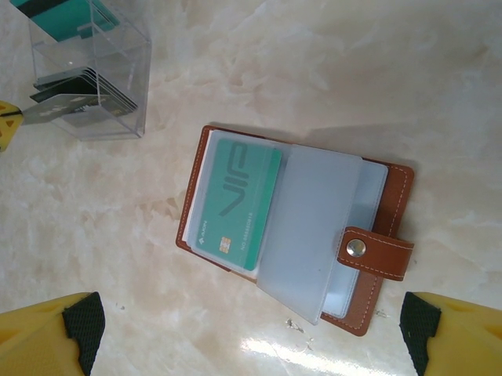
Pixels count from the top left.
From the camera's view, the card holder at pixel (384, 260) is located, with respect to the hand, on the right.
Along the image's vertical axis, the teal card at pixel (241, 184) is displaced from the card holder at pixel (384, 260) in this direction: up.
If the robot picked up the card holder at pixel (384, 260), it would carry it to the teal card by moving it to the left in the frame.
